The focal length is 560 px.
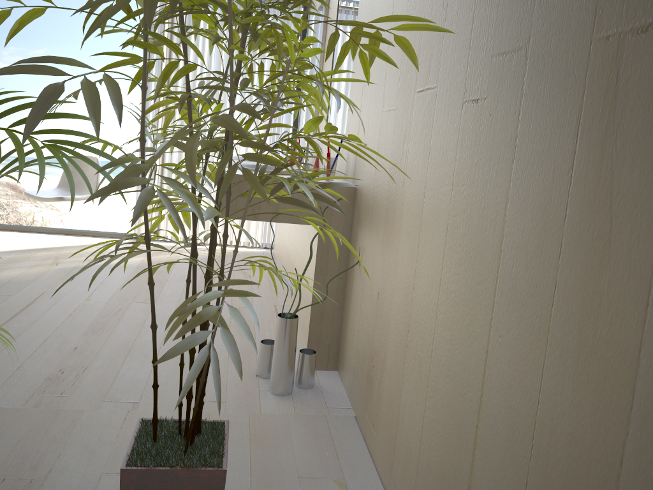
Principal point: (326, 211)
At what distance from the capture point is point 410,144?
62.3 inches

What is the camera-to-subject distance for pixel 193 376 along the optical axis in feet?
2.67

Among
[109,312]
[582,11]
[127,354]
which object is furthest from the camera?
[109,312]

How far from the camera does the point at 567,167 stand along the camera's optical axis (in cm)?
82

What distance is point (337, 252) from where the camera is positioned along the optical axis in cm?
123

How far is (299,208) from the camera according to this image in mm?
2229

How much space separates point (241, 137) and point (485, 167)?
489mm

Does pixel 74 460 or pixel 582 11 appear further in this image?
pixel 74 460

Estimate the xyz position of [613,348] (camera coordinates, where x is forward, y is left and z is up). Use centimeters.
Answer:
(69, -35, -17)

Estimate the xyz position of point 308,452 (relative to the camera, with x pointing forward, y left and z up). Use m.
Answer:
(1.70, 0.05, -0.72)

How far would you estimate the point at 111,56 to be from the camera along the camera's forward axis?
45.8ft

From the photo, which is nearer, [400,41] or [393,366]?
[400,41]

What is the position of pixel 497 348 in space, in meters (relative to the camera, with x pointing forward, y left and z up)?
(0.98, -0.30, -0.24)

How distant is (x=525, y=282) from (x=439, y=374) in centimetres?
41

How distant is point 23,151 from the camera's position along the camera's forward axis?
0.93 m

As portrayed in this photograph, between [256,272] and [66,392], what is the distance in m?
2.07

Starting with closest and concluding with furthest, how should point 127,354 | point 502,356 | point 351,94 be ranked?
1. point 502,356
2. point 127,354
3. point 351,94

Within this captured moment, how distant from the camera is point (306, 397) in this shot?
2.06 meters

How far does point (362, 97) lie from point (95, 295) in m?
1.83

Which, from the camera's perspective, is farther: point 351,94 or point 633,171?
point 351,94

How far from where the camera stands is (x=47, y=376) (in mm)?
2020

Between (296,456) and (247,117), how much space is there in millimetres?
3375

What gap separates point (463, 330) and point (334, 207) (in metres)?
0.36
